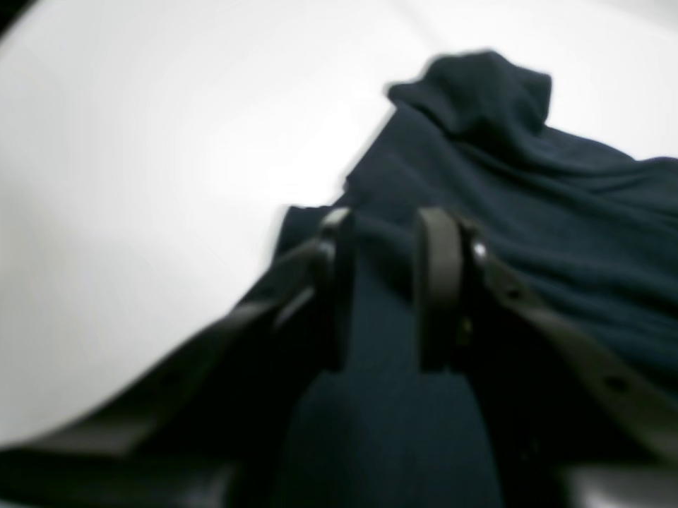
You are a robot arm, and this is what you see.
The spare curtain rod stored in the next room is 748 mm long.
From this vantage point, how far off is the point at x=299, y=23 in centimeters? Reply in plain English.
The point at x=299, y=23 sits about 29.4 centimetres away.
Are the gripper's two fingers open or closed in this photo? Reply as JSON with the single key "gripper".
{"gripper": "open"}
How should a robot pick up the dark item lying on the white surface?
Pinch a raised fold gently, then lift slowly.
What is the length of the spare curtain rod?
748 mm
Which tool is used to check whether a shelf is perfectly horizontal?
A spirit level
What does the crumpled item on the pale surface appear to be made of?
It appears to be made of soft fabric.
